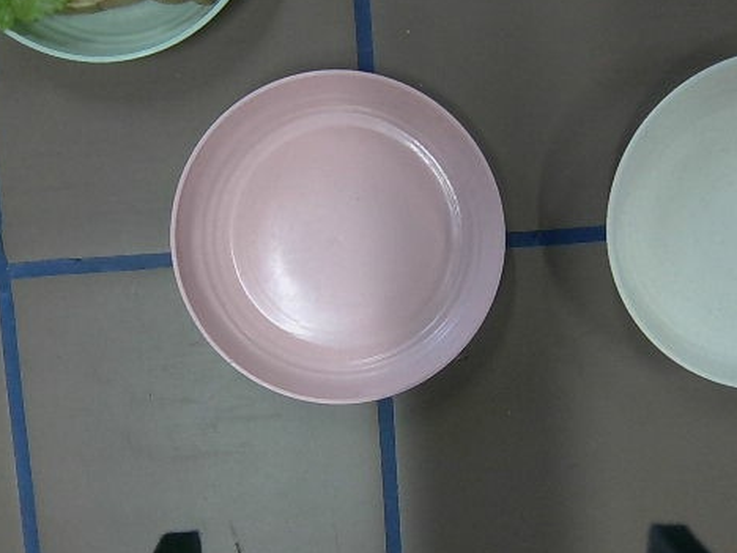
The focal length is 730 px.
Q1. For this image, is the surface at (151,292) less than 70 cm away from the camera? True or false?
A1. true

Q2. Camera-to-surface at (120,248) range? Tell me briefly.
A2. The surface at (120,248) sits 47.1 cm from the camera.

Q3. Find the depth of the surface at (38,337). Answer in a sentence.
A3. From the lens, the surface at (38,337) is about 47.7 cm away.

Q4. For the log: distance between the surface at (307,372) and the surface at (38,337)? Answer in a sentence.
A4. The surface at (307,372) and the surface at (38,337) sit about 18.0 cm from each other.

